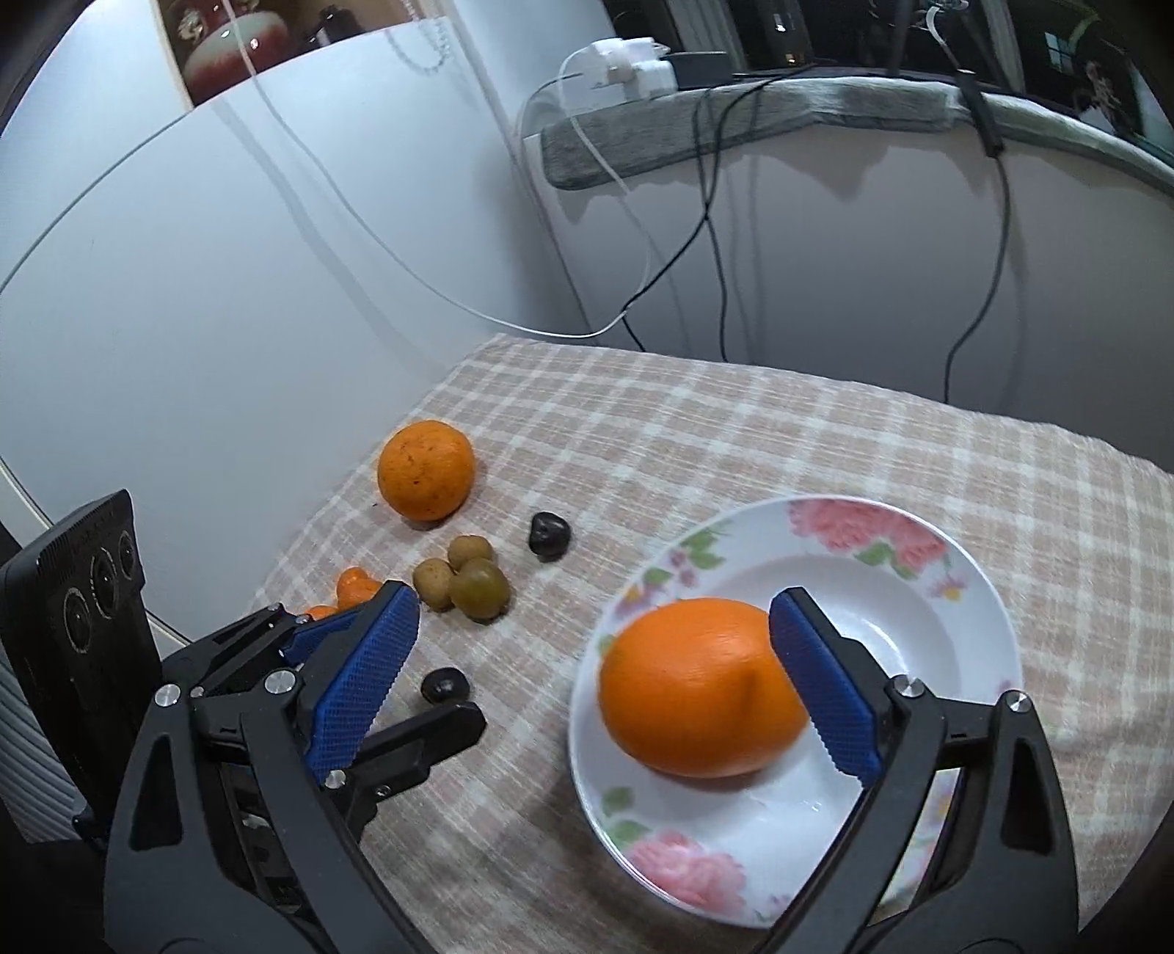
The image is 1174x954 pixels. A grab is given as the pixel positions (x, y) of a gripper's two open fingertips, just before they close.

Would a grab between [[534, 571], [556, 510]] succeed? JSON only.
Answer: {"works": true}

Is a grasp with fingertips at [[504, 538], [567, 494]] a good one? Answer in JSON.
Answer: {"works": false, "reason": "misses"}

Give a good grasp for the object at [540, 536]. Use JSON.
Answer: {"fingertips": [[518, 564], [586, 518]]}

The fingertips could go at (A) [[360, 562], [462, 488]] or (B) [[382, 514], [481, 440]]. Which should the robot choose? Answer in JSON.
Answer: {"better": "B", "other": "slips"}

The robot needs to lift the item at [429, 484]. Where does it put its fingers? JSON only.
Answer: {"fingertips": [[383, 517], [479, 437]]}

